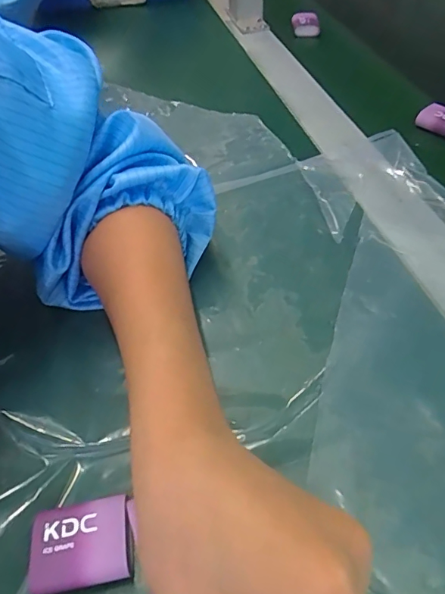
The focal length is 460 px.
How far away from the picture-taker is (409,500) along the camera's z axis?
0.742 ft

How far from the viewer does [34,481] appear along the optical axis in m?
0.236

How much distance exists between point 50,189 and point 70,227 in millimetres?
35

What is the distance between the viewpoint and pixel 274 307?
30.7 cm

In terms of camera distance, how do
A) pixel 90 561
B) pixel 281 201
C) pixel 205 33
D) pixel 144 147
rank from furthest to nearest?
pixel 205 33, pixel 281 201, pixel 144 147, pixel 90 561

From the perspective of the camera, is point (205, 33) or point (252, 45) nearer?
point (252, 45)

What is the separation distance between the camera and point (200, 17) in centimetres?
67.4

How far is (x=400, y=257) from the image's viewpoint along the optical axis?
326 millimetres

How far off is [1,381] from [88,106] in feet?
0.534

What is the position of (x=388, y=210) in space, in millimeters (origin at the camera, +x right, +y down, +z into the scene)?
(132, -69, 360)

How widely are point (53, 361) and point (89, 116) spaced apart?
14.7 centimetres

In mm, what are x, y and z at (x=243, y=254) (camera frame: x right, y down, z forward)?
(16, -32, 348)

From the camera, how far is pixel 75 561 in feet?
0.681

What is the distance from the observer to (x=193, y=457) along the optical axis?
0.570 ft

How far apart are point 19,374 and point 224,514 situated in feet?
0.570

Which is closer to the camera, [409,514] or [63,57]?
[409,514]

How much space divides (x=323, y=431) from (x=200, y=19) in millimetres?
644

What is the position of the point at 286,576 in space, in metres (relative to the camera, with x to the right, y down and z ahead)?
(0.019, 0.084, 0.141)

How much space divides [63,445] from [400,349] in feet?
0.648

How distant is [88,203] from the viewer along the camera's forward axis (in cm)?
26.7

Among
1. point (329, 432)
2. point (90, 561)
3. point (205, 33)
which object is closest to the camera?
point (90, 561)

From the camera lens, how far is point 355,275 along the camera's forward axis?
1.048 ft

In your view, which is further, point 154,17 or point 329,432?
point 154,17
